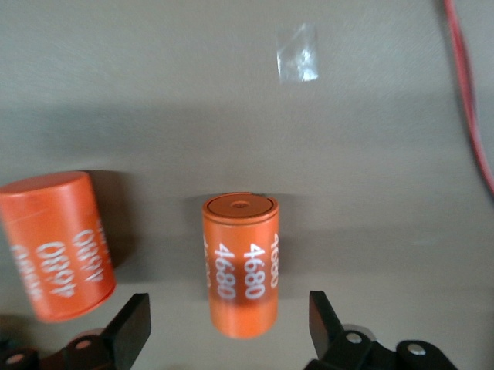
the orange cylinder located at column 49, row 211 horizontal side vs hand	Left
